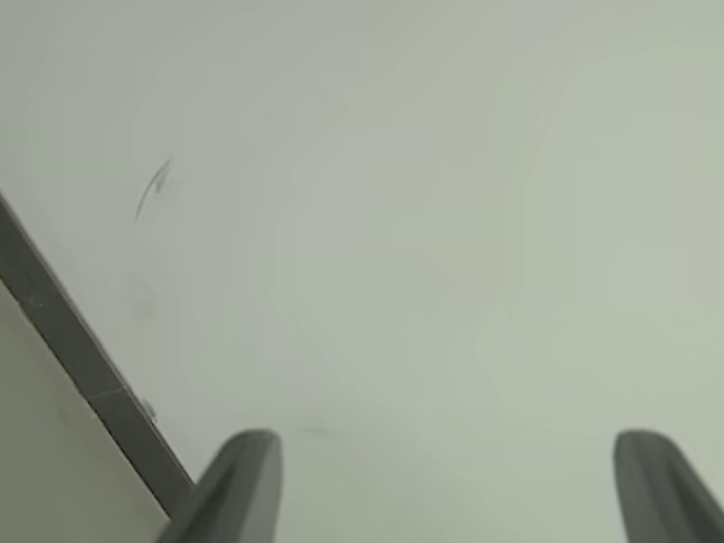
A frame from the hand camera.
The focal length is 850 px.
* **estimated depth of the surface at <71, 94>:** 68.0cm.
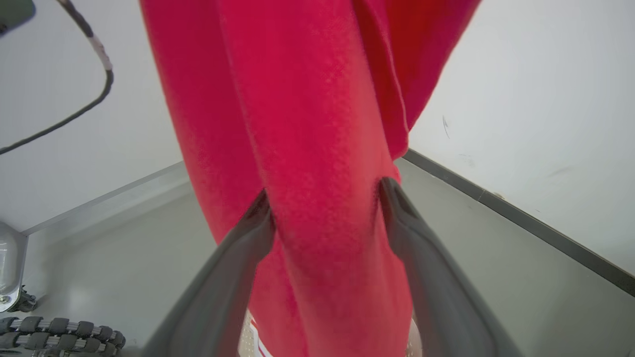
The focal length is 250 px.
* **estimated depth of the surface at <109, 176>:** 64.6cm.
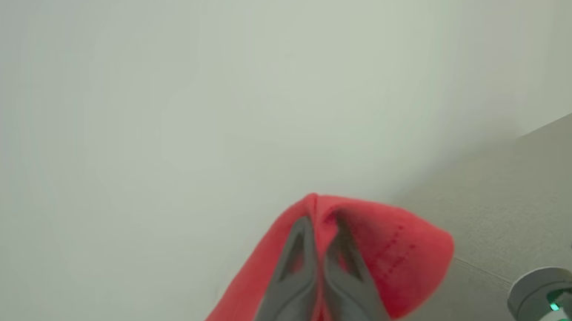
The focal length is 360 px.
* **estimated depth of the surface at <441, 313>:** 47.8cm.
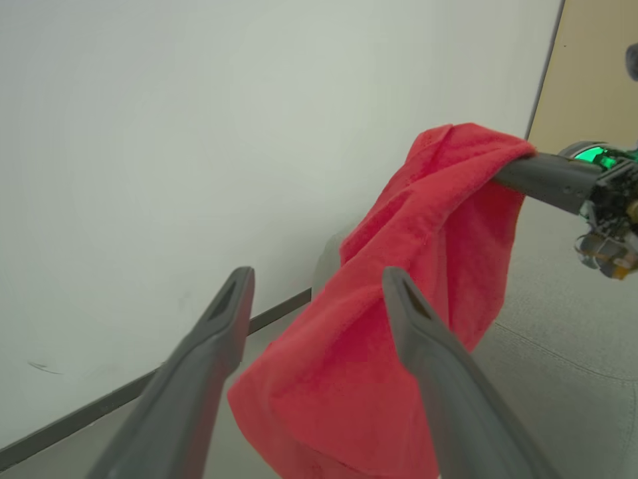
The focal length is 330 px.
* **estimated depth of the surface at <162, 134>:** 54.8cm.
